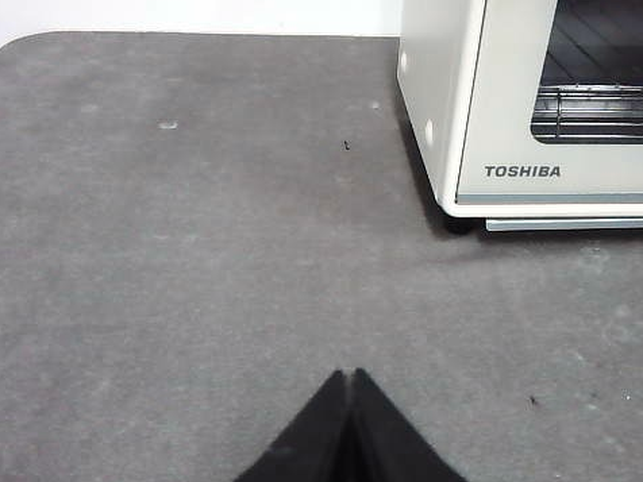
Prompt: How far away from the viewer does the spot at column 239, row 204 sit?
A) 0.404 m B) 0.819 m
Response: A

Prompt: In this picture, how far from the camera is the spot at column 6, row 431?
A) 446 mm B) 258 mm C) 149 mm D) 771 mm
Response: B

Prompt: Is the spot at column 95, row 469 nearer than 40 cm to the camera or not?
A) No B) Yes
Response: B

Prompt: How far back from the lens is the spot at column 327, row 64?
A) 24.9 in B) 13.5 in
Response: A

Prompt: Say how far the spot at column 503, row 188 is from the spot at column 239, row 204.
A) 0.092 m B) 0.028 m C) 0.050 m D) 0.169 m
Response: D

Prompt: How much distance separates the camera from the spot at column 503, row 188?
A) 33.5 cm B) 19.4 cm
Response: A

